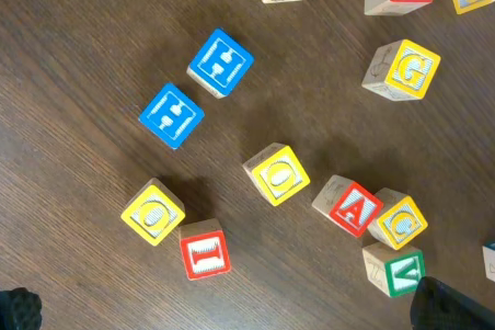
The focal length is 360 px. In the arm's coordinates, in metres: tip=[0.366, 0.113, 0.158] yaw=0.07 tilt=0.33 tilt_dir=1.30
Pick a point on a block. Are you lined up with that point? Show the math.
Block: pixel (154, 211)
Going straight down, the gripper lands at: (187, 194)
Error right in the picture ~ -0.022 m
Error up in the picture ~ -0.005 m
Picture right, in the arm's axes = (cos(yaw), sin(yaw)) = (cos(0.07), sin(0.07)) = (0.998, 0.070)
Picture up, in the arm's axes = (-sin(yaw), cos(yaw)) = (-0.070, 0.998)
Move = error right * picture right + error up * picture up = -0.022 * (0.998, 0.070) + (-0.005) * (-0.070, 0.998) = (-0.022, -0.007) m
New position = tip + move = (0.366, 0.113) + (-0.022, -0.007) = (0.344, 0.106) m
Length of the move = sqrt((-0.022)**2 + (-0.007)**2) = 0.023 m
Lined up (within 0.02 m)? 0.023 >= 0.02, so no
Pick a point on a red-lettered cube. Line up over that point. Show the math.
Red-lettered cube: pixel (204, 245)
Going straight down, the gripper lands at: (187, 194)
Error right in the picture ~ 0.010 m
Error up in the picture ~ -0.029 m
Picture right, in the arm's axes = (cos(yaw), sin(yaw)) = (cos(0.07), sin(0.07)) = (0.998, 0.070)
Picture up, in the arm's axes = (-sin(yaw), cos(yaw)) = (-0.070, 0.998)
Move = error right * picture right + error up * picture up = 0.010 * (0.998, 0.070) + (-0.029) * (-0.070, 0.998) = (0.012, -0.028) m
New position = tip + move = (0.366, 0.113) + (0.012, -0.028) = (0.378, 0.085) m
Length of the move = sqrt(0.012**2 + (-0.028)**2) = 0.030 m
Lined up before the move (within 0.02 m)? 0.030 >= 0.02, so no
